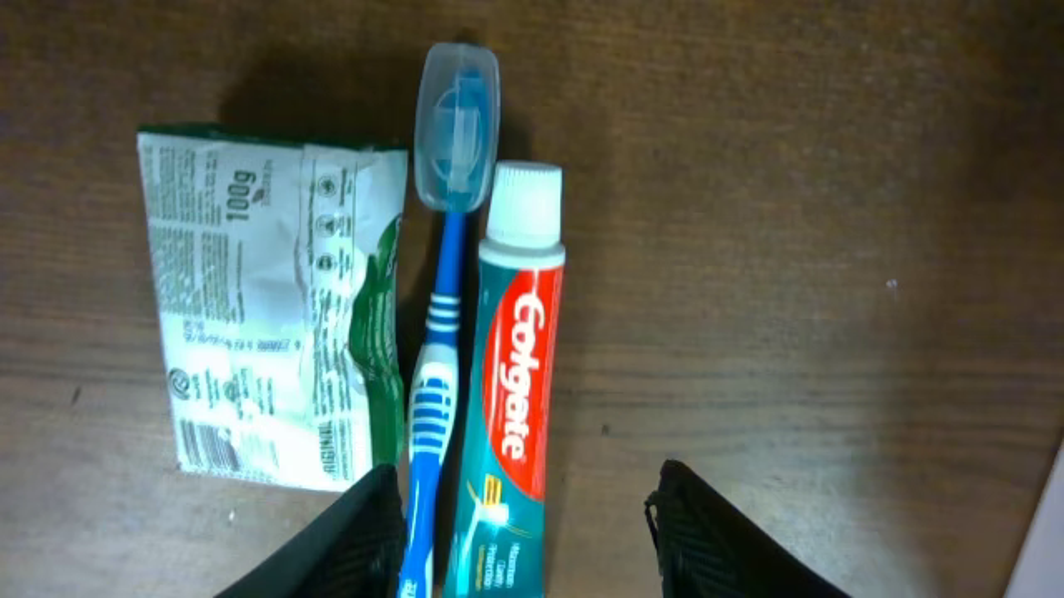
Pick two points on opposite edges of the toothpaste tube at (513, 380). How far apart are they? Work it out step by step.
True size ≈ 2.1 cm
Endpoints: (470, 378), (550, 383)
Apparent size = √((550 - 470)² + (383 - 378)²) = 80 px
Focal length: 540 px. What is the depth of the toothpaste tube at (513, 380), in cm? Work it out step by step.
Distance = focal length · true size / apparent size = 540 · 2.1 / 80 = 14.2 cm
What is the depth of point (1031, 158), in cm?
13.8
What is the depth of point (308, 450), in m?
0.130
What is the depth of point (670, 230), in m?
0.145
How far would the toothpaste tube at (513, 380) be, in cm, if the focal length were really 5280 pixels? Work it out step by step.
Distance = focal length · true size / apparent size = 5280 · 2.1 / 80 = 138.6 cm
